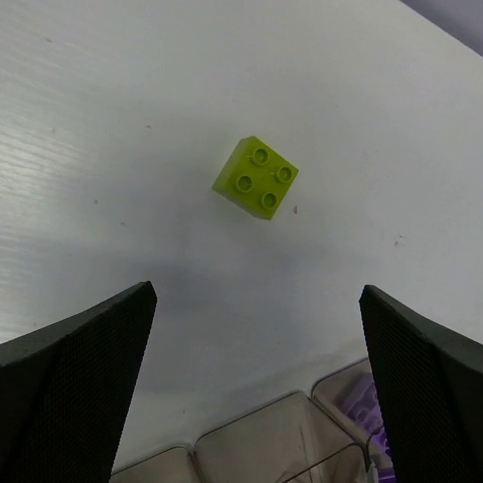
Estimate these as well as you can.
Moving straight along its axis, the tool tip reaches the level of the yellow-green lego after 7.1cm.
